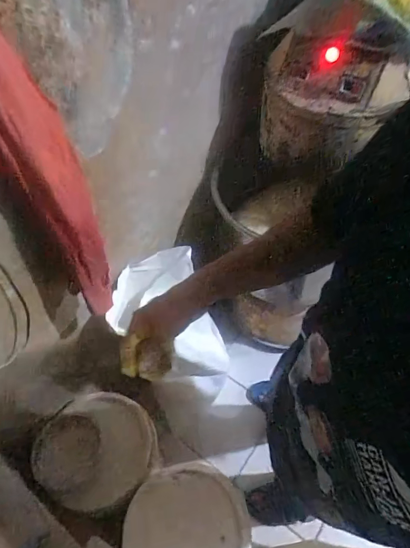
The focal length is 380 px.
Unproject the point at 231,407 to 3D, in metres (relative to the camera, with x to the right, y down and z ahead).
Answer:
(0.105, 0.537, 1.548)

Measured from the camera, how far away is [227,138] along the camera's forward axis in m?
1.18

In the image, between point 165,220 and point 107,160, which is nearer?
point 107,160

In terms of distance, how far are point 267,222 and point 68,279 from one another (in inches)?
26.08

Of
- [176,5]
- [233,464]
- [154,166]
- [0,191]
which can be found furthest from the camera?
[233,464]

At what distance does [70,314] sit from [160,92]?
1.938ft

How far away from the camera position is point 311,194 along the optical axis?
1.05 metres

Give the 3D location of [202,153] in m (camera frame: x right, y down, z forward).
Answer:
(-0.007, -0.361, 1.157)

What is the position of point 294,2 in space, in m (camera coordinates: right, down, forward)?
(0.274, -0.826, 1.172)

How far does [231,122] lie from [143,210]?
40.3cm

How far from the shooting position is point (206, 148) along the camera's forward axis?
3.801 feet

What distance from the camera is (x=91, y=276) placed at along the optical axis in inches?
37.81

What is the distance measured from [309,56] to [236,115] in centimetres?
29.2

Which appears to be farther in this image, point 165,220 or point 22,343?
point 165,220

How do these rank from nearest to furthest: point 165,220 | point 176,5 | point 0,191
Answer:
point 0,191 < point 176,5 < point 165,220

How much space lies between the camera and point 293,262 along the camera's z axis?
1.824 ft

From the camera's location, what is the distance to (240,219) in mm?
1258

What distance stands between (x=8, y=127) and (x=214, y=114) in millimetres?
681

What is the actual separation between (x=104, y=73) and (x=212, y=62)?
38.4 cm

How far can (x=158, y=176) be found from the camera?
1.02m

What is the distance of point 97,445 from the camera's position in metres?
1.09

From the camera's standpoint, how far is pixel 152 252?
43.32 inches
